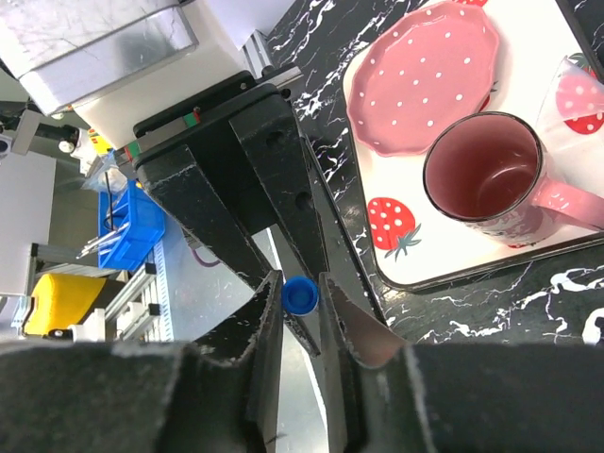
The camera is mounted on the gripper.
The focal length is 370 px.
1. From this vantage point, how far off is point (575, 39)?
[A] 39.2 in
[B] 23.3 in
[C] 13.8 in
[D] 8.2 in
C
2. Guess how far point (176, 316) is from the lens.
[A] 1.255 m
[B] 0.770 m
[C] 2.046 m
B
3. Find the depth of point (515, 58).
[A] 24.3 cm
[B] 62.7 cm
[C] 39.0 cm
C
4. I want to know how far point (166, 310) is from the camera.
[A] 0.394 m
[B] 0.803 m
B
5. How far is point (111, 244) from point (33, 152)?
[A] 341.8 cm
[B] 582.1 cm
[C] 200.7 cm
C
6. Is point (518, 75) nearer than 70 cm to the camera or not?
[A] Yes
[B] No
A
